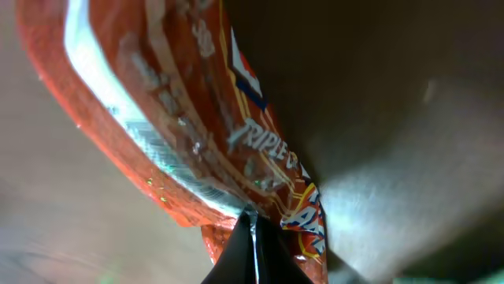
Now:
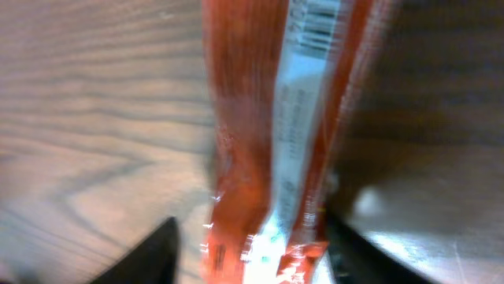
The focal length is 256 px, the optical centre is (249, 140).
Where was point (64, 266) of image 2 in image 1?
out of view
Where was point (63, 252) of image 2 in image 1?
out of view
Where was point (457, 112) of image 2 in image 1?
out of view
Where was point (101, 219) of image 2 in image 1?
out of view
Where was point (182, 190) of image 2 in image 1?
out of view
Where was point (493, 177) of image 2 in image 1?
out of view
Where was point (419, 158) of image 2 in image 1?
out of view
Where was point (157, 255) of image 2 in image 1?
on the gripper
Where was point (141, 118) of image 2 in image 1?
out of view
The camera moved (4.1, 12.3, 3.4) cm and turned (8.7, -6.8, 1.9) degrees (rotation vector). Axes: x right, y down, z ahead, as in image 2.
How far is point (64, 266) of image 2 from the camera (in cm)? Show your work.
Same point in image 1: out of view, so can't triangulate
Estimated depth ~ 21.6 cm
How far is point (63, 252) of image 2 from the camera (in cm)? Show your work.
Same point in image 1: out of view, so can't triangulate
Estimated depth ~ 20.3 cm
